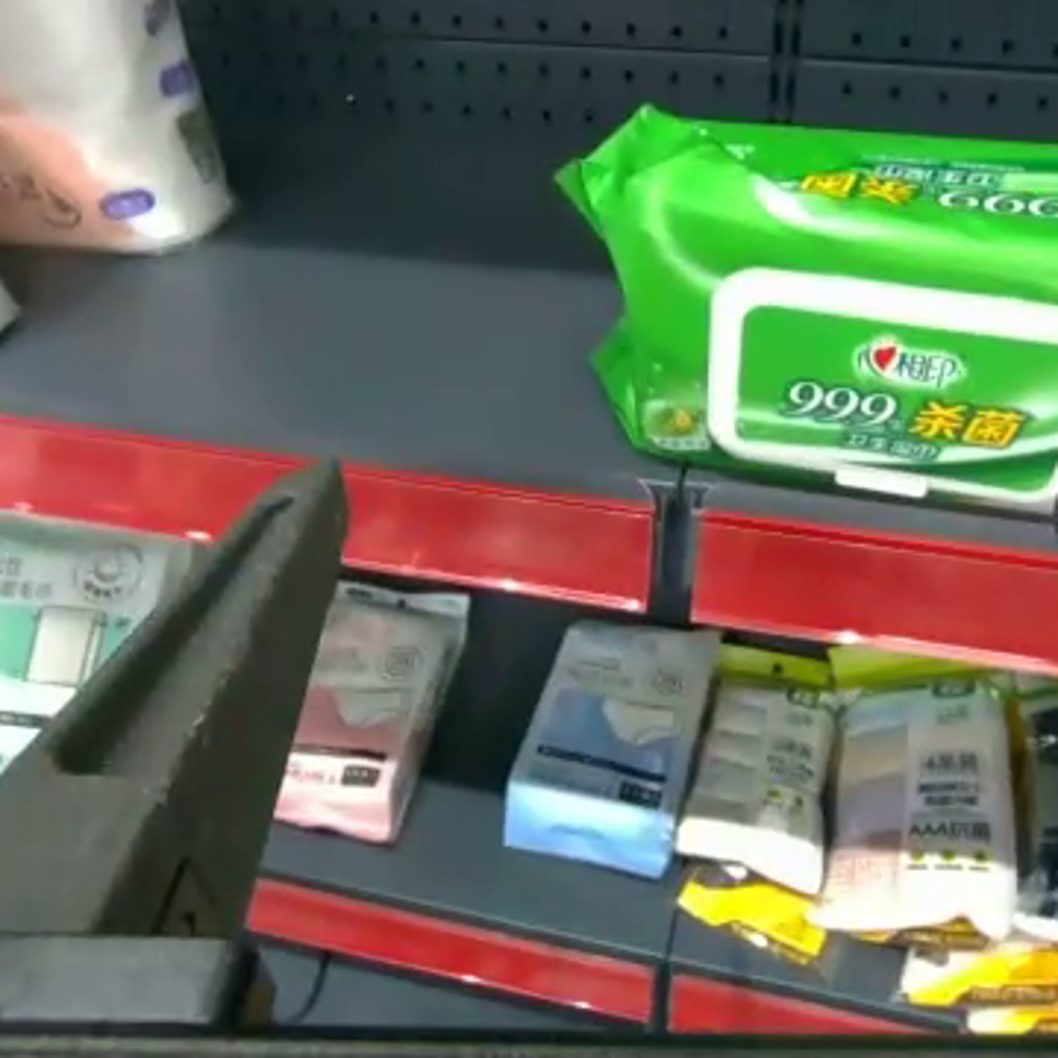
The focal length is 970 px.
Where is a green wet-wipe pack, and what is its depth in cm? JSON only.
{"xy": [941, 312], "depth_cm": 26.4}
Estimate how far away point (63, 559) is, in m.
0.738
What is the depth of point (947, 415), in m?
0.286
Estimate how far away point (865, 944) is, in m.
0.619
